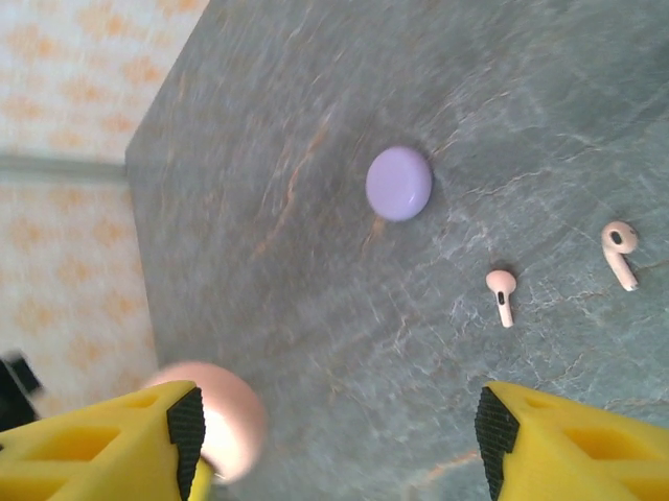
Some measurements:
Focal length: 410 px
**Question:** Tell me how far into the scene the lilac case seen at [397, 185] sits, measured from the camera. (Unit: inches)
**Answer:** about 10.5 inches

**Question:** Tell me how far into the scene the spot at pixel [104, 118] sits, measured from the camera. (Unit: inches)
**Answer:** about 25.7 inches

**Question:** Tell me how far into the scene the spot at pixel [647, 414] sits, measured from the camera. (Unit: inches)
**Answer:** about 7.5 inches

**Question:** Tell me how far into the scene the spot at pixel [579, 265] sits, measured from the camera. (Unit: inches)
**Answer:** about 8.2 inches

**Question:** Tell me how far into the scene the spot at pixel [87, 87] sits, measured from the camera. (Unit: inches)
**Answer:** about 22.7 inches

